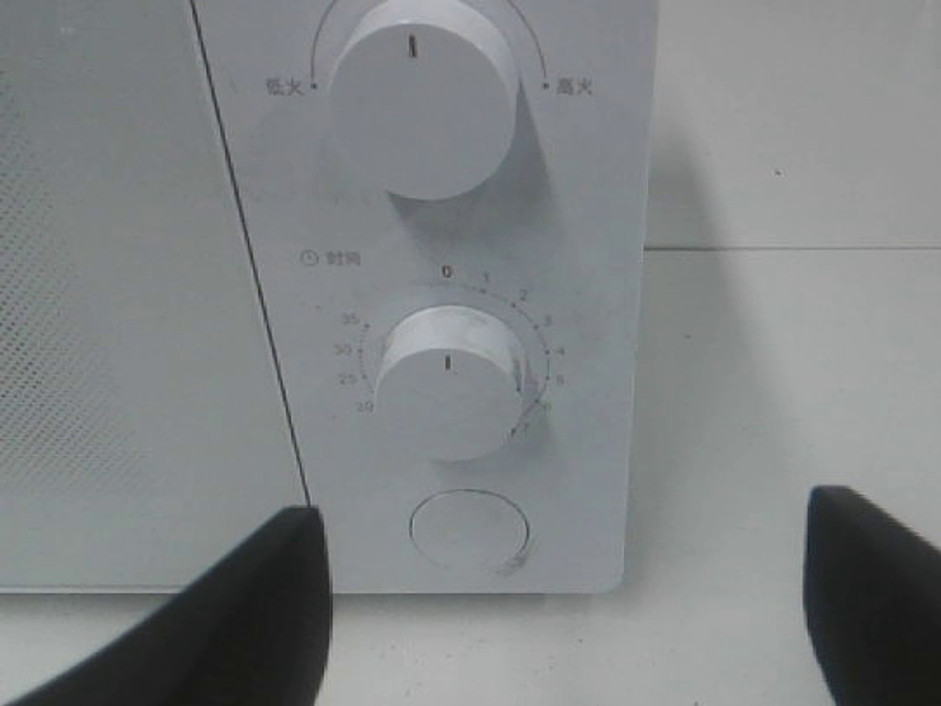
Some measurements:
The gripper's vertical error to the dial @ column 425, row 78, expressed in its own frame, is 6 cm up.
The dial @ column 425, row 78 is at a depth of 17 cm.
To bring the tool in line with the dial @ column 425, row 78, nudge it left.
